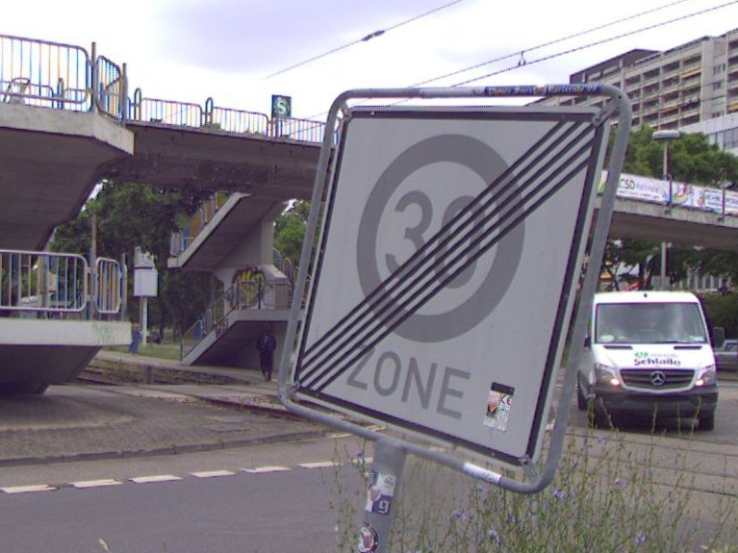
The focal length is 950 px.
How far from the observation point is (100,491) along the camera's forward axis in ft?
26.7

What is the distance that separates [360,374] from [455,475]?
747cm

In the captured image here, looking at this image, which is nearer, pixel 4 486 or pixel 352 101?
pixel 352 101

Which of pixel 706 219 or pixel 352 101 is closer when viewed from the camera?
pixel 352 101

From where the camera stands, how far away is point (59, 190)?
52.4 feet

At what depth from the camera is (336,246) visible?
2710 millimetres

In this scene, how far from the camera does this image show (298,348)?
9.07 ft

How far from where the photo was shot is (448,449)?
39.6 ft

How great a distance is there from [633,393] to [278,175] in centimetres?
1306

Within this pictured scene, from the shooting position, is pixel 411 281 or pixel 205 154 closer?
pixel 411 281

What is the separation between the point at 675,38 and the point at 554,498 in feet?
22.5

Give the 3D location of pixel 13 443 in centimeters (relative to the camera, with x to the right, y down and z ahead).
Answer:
(-407, 184, 1031)

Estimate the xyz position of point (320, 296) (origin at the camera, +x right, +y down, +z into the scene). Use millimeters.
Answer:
(-143, 56, 2715)

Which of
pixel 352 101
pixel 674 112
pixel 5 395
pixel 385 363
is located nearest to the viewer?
pixel 674 112

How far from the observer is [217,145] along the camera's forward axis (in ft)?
79.3

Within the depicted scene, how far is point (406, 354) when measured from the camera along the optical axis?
8.29 feet

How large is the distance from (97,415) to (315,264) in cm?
1130

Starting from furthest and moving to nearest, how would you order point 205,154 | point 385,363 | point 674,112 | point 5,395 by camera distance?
point 205,154 → point 5,395 → point 385,363 → point 674,112

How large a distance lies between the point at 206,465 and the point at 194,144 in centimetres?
1523

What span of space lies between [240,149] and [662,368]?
12128 mm

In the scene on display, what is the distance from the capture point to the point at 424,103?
259cm

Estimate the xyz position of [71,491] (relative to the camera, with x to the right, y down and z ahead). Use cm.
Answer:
(-261, 182, 798)

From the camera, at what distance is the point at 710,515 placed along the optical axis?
8.29 metres
